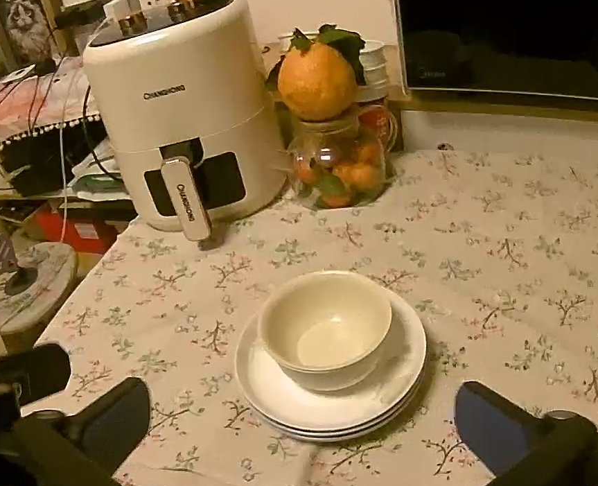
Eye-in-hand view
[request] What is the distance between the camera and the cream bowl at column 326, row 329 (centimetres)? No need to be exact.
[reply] 48 cm
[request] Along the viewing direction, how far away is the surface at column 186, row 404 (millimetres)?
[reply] 490 mm
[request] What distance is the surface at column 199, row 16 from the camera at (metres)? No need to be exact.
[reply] 0.58 m
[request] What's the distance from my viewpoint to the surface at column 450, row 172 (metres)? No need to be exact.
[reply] 0.74 m
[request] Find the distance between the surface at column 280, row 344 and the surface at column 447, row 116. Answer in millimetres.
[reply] 493 mm
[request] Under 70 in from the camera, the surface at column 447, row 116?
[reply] Yes
